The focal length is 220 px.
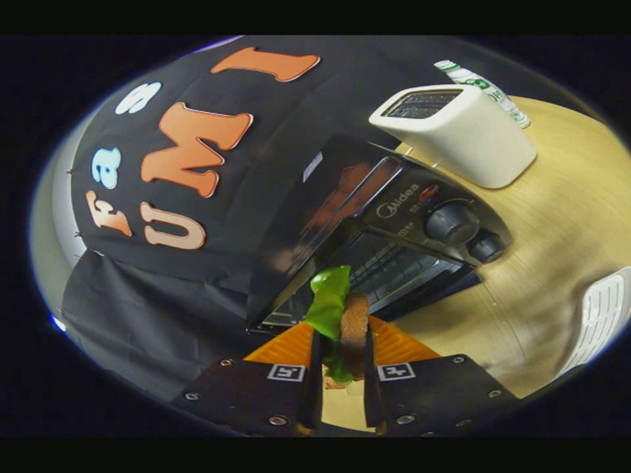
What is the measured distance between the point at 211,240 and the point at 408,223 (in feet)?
2.41

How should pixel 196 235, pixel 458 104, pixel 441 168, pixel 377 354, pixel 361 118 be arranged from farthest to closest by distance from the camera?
1. pixel 196 235
2. pixel 361 118
3. pixel 441 168
4. pixel 458 104
5. pixel 377 354

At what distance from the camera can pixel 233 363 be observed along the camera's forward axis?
73mm

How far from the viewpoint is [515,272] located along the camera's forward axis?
0.15m

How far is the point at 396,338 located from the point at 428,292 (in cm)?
16.4

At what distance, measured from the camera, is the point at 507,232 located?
141 mm

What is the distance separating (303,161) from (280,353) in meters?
0.53

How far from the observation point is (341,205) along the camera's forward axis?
0.14m

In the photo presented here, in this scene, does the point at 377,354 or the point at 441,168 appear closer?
the point at 377,354

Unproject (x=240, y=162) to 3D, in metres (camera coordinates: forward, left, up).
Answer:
(0.515, 0.202, 0.223)

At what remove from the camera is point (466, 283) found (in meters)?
0.19

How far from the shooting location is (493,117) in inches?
4.80

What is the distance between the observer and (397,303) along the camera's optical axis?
267 millimetres

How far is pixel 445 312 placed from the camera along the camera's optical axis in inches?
8.72

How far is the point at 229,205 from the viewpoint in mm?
613

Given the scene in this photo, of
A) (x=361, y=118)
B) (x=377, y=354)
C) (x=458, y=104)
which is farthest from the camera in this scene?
(x=361, y=118)

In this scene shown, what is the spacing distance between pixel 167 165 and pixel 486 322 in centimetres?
77.0

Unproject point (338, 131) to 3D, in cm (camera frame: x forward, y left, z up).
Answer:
(47.1, -5.0, 29.9)

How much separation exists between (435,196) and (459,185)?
19 millimetres

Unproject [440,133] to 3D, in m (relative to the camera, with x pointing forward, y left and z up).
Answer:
(0.157, -0.115, 0.116)

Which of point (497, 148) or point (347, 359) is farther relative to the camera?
point (497, 148)

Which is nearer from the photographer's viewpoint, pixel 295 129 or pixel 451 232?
pixel 451 232

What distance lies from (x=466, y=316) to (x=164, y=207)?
0.81 meters
